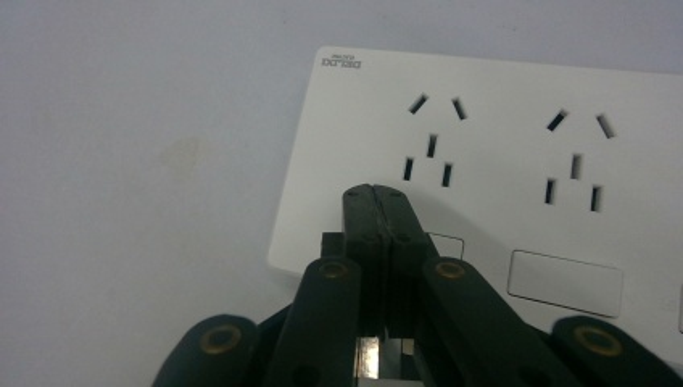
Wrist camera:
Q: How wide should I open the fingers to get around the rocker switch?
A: 1.3 cm
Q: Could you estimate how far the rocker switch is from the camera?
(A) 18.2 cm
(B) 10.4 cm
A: B
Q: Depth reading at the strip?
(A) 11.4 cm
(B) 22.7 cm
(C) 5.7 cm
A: A
